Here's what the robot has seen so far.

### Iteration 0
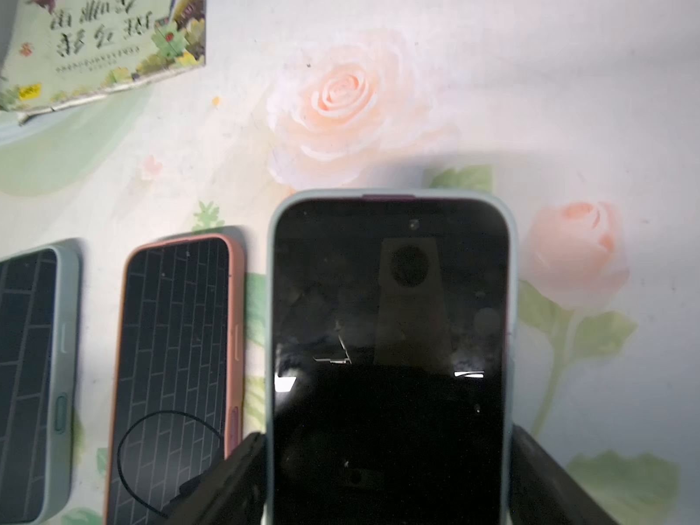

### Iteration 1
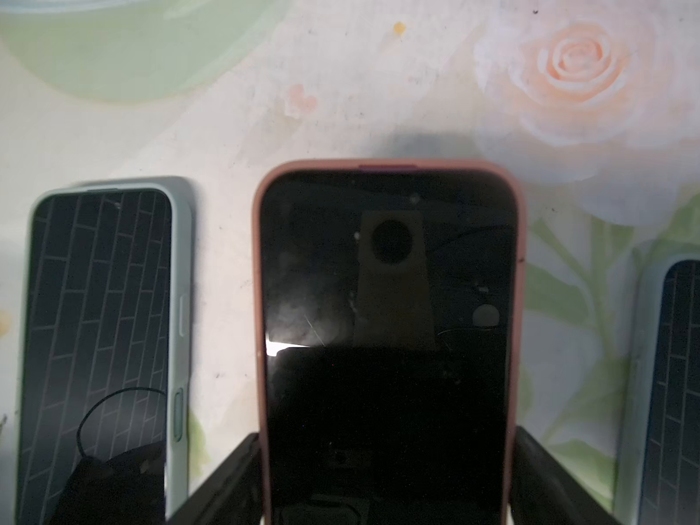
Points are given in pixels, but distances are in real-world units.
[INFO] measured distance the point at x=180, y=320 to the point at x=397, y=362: 4 inches.
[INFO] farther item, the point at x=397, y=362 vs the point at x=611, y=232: The point at x=611, y=232.
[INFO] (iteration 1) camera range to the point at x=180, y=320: 6 inches.
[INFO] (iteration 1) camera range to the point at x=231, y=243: 6 inches.
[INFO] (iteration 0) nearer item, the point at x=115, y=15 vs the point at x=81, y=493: The point at x=81, y=493.
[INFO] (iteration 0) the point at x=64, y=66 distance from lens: 10 inches.
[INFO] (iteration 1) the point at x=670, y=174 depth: 5 inches.
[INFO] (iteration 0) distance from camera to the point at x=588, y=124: 5 inches.
